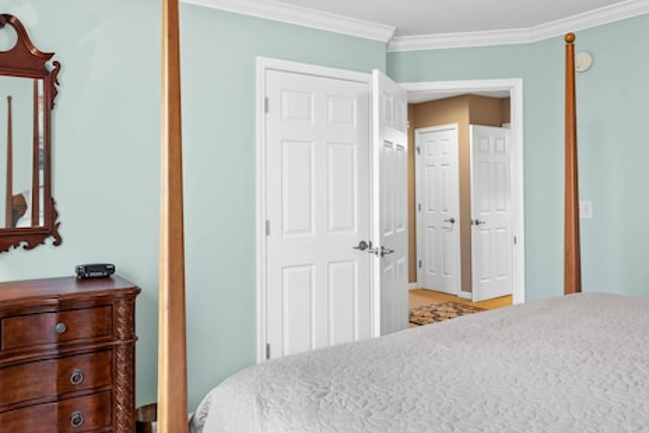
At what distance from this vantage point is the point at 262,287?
120 inches

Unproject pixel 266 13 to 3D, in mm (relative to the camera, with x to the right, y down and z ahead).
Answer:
(-342, -1196, 3055)

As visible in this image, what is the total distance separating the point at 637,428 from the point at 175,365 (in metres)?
1.00

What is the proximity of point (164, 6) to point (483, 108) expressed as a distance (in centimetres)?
536

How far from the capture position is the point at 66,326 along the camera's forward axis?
203 cm

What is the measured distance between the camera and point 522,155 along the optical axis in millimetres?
3763

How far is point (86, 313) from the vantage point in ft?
6.80

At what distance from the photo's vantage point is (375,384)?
1.21 metres

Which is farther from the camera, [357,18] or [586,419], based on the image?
[357,18]

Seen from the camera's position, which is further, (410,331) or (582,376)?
(410,331)

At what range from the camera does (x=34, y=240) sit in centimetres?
239

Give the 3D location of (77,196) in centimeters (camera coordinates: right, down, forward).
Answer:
(-120, -10, 252)

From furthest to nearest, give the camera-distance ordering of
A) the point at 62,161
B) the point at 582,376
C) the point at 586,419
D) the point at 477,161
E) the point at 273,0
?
the point at 477,161 → the point at 273,0 → the point at 62,161 → the point at 582,376 → the point at 586,419

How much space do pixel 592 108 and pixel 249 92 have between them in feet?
7.22

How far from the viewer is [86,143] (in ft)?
8.35

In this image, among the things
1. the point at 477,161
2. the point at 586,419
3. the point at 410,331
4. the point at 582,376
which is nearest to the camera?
the point at 586,419

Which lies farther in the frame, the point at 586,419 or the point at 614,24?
the point at 614,24

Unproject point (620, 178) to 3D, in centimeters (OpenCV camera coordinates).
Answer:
(183, -24, 327)

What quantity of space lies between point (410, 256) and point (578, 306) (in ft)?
15.5

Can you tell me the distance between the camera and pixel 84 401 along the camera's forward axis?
2081mm

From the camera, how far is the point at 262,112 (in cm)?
303

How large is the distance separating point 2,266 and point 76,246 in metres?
0.32

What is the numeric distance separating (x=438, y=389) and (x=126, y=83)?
86.9 inches
